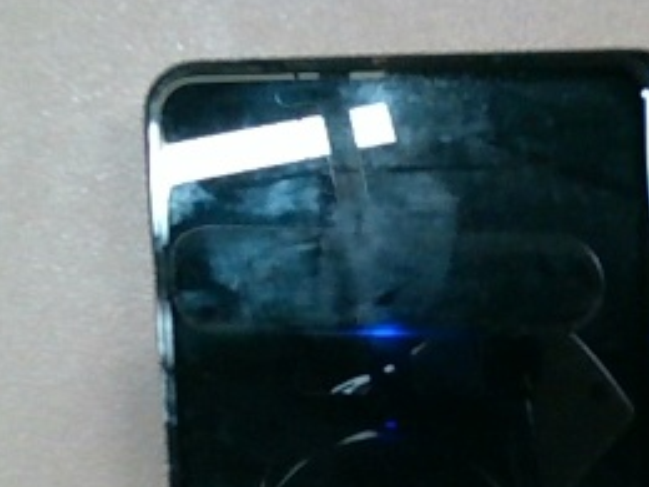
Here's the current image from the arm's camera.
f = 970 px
Quick sanity check: the point at (552, 265) more than 6 cm out from the camera?
Answer: Yep.
what depth is the point at (308, 203) at
Report lengths in cm. Leave out the unit.
Answer: 13.9
In this image, is the point at (146, 106) over 6 cm away from the camera?
Answer: Yep.
Tell me the distance between the camera and the point at (433, 400). Report lengths in cm. Leave out the unit.
Answer: 13.6
The point at (450, 473) and the point at (298, 333): distance, in cm? Leave out the unit.
Answer: 2.9
depth from camera for the point at (450, 473)
Report lengths in cm. Leave out the unit.
Answer: 13.5
